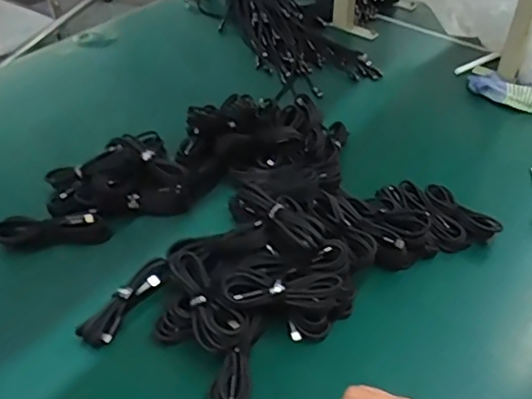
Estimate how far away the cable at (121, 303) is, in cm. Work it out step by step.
Edges: (83, 342), (167, 262)
Physical span ≈ 11.5 cm
Apparent span = √((167 − 83)² + (342 − 262)²) = 116 px
Focal length ≈ 560 px
Depth = focal length × physical span ÷ apparent span = 560 × 11.5 ÷ 116 = 55.5 cm
